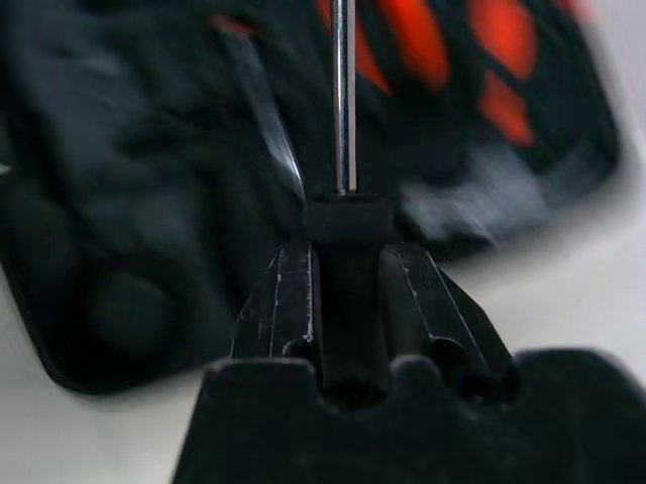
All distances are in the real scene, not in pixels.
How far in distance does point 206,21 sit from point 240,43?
1.9 centimetres

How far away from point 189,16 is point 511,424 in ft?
0.661

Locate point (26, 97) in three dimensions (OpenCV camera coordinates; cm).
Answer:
(-12.7, -6.0, 17.2)

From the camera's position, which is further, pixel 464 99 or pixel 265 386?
pixel 464 99

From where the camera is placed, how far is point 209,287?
0.167 m

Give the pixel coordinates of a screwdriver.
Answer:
[344,101]

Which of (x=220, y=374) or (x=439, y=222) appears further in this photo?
(x=439, y=222)

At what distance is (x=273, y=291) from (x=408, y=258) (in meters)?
0.032

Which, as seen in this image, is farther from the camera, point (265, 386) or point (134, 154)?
point (134, 154)

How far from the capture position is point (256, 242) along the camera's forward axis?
6.90 inches

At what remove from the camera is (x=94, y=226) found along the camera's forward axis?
16.5 cm

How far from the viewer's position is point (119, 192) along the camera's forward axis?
16.9 centimetres

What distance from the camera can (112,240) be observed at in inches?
6.51

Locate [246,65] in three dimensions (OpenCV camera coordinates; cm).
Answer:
(-3.4, -7.9, 18.3)

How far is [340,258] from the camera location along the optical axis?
0.309 feet

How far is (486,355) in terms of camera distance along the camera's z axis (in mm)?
64

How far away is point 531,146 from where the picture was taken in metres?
0.201

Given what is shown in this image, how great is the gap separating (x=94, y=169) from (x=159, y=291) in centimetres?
5.9
